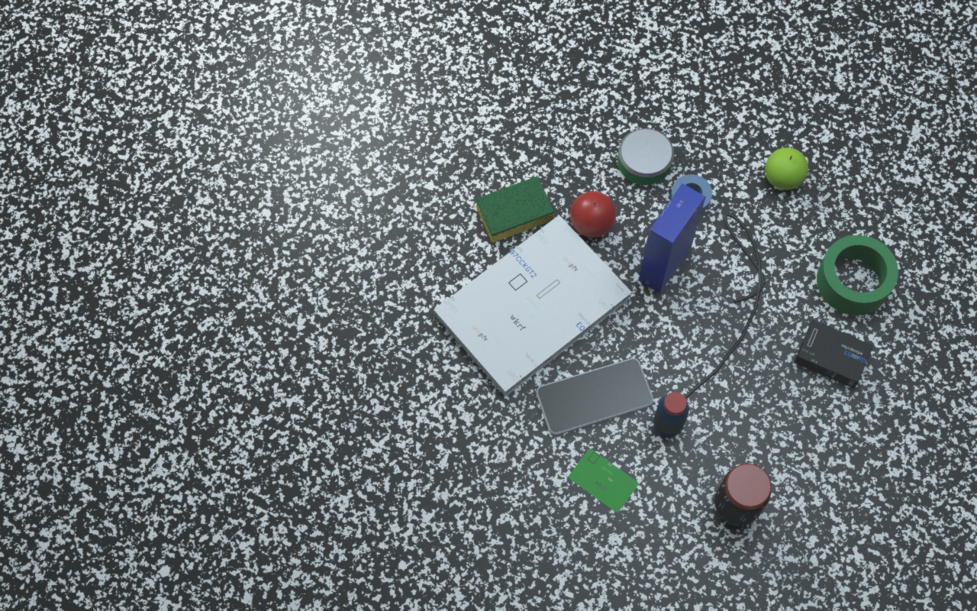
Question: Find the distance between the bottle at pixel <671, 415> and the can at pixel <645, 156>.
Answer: About 43 cm

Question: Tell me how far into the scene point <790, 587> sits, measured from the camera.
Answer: About 183 cm

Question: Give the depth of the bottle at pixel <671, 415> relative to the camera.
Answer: About 185 cm

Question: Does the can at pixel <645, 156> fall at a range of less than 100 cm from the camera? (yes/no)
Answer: No

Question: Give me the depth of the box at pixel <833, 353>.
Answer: About 193 cm

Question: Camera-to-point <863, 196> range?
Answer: About 206 cm

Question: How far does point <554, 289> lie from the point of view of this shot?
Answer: About 198 cm

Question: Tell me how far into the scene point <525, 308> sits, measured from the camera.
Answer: About 197 cm

